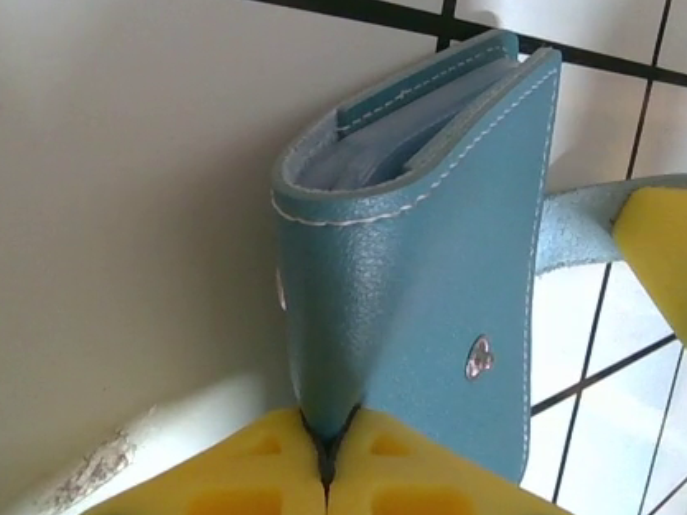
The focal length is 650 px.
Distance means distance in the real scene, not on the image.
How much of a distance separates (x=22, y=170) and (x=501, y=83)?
0.070 m

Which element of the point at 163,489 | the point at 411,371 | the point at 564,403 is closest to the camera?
the point at 163,489

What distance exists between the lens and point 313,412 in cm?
8.5

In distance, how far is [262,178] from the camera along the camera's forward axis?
0.100 metres

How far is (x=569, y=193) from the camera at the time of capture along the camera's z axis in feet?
0.514

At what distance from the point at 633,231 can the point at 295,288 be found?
4.29 inches

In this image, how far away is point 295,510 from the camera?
6.7 centimetres

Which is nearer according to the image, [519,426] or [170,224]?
[170,224]

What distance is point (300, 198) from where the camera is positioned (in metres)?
0.070

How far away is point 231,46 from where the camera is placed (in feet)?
0.291

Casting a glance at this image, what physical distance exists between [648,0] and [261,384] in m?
0.146

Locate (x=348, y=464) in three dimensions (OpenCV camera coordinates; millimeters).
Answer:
(0, 24, 77)

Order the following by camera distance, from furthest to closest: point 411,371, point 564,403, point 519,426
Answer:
point 564,403 > point 519,426 > point 411,371

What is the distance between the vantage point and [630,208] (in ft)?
0.519

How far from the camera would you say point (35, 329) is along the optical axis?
81 mm

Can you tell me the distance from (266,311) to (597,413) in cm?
16.7

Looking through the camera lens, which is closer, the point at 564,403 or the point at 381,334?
the point at 381,334

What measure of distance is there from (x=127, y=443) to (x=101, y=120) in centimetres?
4.8

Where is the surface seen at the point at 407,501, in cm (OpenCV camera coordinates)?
(0.7, 2.6, 7.3)

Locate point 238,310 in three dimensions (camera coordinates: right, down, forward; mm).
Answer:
(-17, 8, 104)

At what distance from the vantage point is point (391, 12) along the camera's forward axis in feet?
0.355

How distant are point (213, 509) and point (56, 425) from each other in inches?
1.15

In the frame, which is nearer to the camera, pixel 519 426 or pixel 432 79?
pixel 432 79
